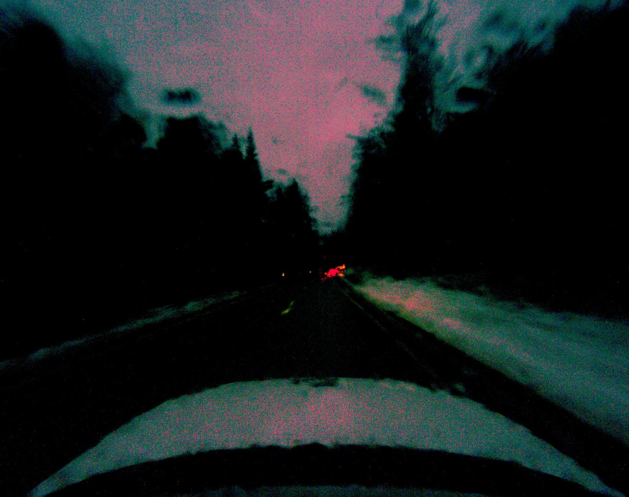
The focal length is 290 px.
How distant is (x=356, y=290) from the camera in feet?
63.5

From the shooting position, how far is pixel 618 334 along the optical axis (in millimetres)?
4779

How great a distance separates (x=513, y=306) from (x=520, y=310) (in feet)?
1.97

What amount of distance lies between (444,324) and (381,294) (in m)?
8.05

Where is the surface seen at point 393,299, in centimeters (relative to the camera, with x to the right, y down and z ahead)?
(342, 228, 1267)

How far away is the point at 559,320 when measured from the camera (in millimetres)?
5951

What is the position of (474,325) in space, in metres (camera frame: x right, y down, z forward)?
(3.82, 1.84, 6.89)

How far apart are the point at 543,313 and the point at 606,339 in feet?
6.51

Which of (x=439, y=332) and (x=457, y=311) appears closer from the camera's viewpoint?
(x=439, y=332)

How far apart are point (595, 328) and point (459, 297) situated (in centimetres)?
502

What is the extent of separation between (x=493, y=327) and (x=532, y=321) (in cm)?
74

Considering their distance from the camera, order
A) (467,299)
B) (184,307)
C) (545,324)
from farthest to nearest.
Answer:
1. (184,307)
2. (467,299)
3. (545,324)

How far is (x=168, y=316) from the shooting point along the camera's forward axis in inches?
378

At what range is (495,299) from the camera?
8720 mm

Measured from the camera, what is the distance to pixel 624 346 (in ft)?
14.3

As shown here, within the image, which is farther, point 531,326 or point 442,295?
point 442,295

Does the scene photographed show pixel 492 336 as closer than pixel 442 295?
Yes

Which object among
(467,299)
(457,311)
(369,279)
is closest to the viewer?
(457,311)

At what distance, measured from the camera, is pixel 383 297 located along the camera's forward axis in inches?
549

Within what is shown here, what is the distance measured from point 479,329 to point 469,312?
2.08 metres

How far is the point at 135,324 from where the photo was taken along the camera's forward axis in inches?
352

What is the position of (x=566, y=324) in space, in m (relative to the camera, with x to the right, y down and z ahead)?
(4.90, 1.50, 5.65)

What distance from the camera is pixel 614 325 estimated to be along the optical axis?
5159 millimetres
